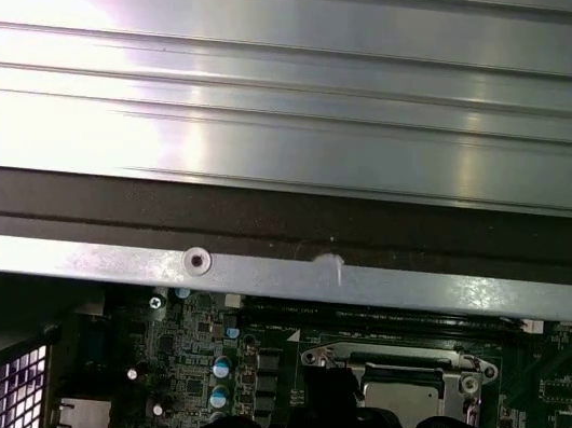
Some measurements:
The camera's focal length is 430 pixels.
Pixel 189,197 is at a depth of 2.9 in.
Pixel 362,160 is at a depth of 9.4 in.
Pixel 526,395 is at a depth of 8.7 in.
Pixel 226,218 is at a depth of 2.9 in.
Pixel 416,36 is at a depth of 9.4 in.
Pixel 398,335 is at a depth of 8.7 in.
